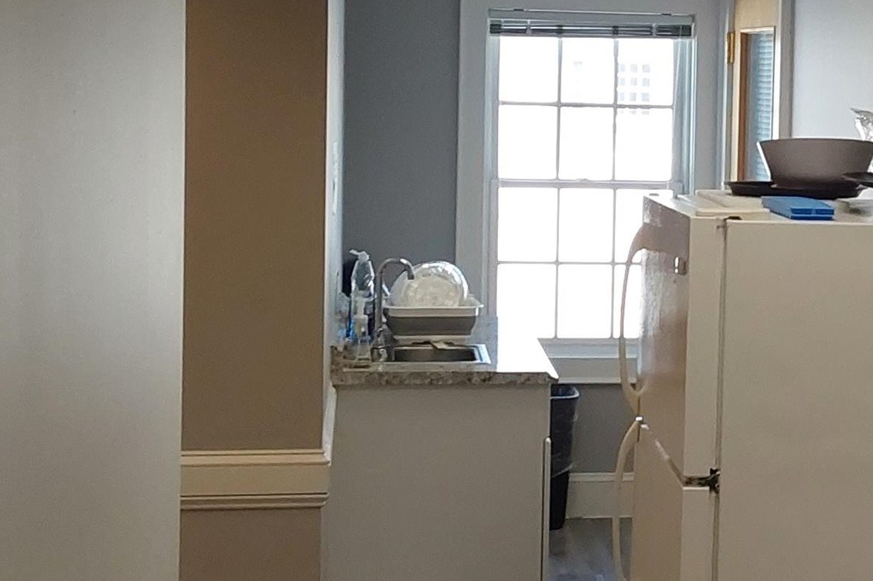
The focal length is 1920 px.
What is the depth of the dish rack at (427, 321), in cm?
620.5
